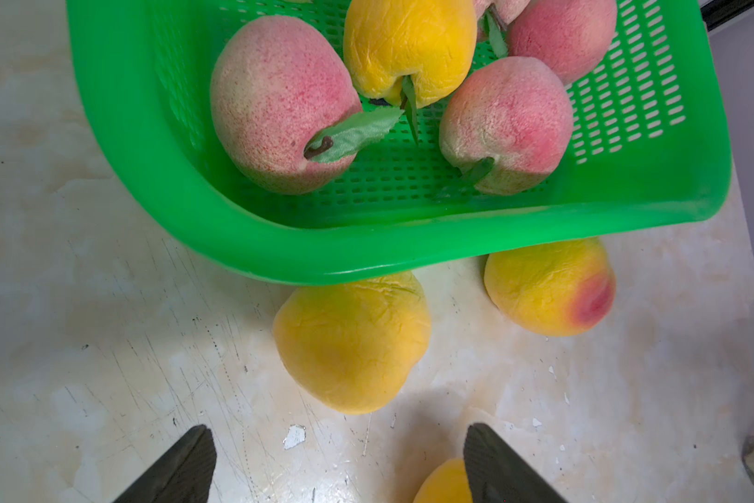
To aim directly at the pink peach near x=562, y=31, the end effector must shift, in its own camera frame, up.
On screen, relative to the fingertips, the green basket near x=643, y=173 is higher.
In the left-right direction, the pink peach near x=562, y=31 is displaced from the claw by 16 cm right.
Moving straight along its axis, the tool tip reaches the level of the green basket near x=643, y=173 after 19 cm.
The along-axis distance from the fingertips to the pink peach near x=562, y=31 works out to 21 cm.
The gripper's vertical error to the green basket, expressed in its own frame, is 4 cm up.
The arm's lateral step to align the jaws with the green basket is 24 cm right.
